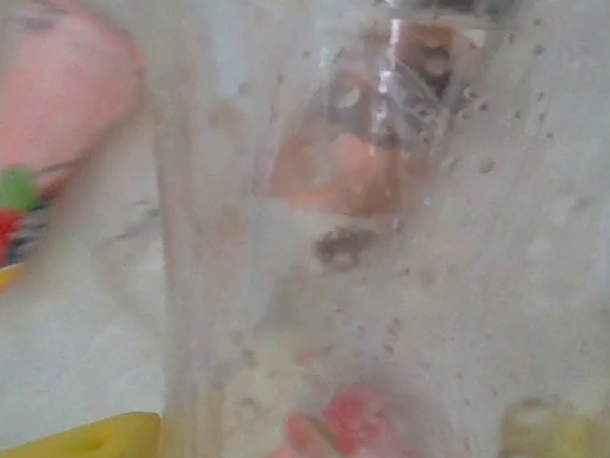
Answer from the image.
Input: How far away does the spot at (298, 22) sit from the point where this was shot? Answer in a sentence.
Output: Seen from the camera, the spot at (298, 22) lies at a depth of 10.7 in.
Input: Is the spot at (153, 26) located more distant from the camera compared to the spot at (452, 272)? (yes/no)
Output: Yes.
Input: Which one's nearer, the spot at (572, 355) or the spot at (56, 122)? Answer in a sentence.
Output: Measured from the camera, the closer of the spot at (572, 355) and the spot at (56, 122) is the spot at (572, 355).
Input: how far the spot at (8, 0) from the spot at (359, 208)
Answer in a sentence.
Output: Measured in 3D, the distance from the spot at (8, 0) to the spot at (359, 208) is 9.1 in.
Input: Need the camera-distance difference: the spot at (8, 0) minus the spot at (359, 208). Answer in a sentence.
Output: The camera's distance to the spot at (8, 0) is greater than its distance to the spot at (359, 208) by 3.0 in.
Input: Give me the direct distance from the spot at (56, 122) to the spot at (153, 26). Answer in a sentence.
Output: Between the spot at (56, 122) and the spot at (153, 26), the distance is 2.6 in.
